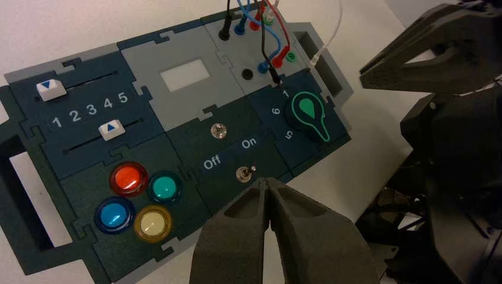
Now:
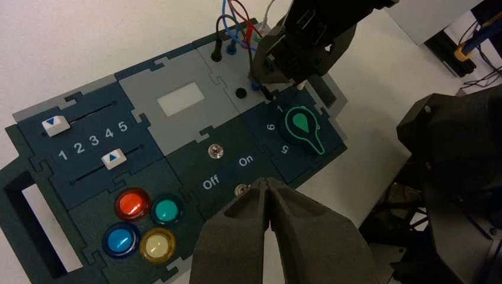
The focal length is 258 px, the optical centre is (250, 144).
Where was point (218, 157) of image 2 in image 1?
[221, 137]
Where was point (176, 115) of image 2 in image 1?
[180, 90]
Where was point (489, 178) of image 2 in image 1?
[491, 175]
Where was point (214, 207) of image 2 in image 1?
[213, 188]
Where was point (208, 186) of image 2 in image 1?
[208, 166]
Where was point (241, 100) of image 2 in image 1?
[247, 81]
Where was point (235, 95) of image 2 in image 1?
[241, 76]
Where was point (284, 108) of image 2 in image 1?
[290, 93]
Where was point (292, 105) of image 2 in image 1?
[299, 90]
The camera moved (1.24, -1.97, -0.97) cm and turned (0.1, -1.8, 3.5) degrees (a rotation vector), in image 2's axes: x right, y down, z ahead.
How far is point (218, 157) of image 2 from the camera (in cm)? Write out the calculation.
Match in image 1: (221, 137)
Lens distortion: small
With the camera's turn undone = (221, 137) rotated by (-0.1, 1.8, -3.5) degrees = (229, 139)
Disparity in y = 139 − 157 = -18 px
Pixels from centre = 139 − 144 = -5 px
Depth = (focal length × move down − pixels from centre × move ahead) / disparity = (258 × (-1.97) − (-5) × (-0.97)) / (-18) = (-508.26 − 4.85) / (-18) = -513.11 / (-18) = 28.5 cm
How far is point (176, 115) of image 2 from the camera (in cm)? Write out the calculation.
Match in image 1: (180, 90)
Lens distortion: small
With the camera's turn undone = (180, 90) rotated by (-0.1, 1.8, -3.5) degrees = (186, 95)
Disparity in y = 95 − 115 = -20 px
Pixels from centre = 95 − 144 = -49 px
Depth = (focal length × move down − pixels from centre × move ahead) / disparity = (258 × (-1.97) − (-49) × (-0.97)) / (-20) = (-508.26 − 47.53) / (-20) = -555.79 / (-20) = 27.8 cm
